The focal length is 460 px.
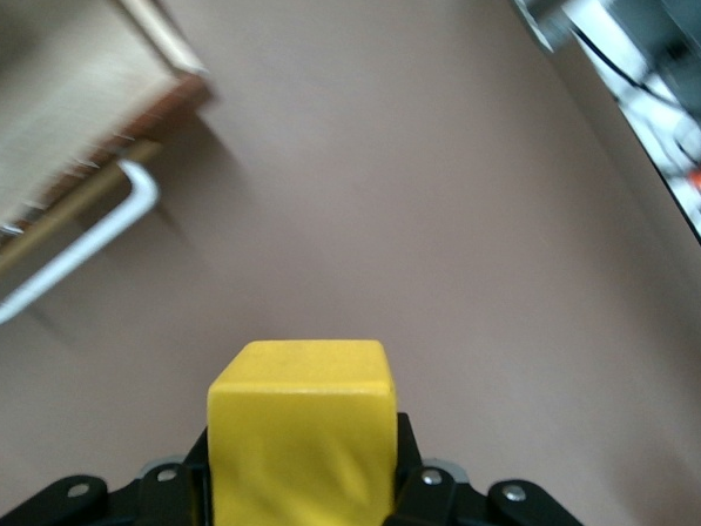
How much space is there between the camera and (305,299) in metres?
0.506

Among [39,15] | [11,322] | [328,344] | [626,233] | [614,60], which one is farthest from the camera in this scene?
[626,233]

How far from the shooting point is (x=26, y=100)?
17.25 inches

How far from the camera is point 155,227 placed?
18.76 inches

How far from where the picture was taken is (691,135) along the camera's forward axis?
0.513m

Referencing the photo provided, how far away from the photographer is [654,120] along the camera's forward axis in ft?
1.690

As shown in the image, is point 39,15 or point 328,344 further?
point 39,15

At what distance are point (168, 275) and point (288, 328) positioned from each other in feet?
0.462

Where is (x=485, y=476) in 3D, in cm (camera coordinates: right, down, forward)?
(16.7, 26.4, 55.6)

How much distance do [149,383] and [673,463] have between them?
66.5 centimetres

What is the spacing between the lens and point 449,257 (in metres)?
0.524

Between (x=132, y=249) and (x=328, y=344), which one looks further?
(x=132, y=249)

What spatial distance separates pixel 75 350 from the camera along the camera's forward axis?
0.477 meters

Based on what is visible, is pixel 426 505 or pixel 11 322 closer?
pixel 426 505

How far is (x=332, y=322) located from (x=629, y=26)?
44.9cm

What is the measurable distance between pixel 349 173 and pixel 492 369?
0.287 meters

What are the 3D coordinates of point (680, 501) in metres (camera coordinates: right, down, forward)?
(0.439, 0.318, 0.599)

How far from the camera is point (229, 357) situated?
0.500 metres

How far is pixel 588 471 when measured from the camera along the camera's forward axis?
0.576m

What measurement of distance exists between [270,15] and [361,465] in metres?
0.480

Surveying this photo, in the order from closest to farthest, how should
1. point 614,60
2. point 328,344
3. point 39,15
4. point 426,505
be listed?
1. point 426,505
2. point 328,344
3. point 39,15
4. point 614,60

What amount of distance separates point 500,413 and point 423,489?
1.607 ft

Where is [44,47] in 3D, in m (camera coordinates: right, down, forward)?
(-0.297, -0.209, 0.436)
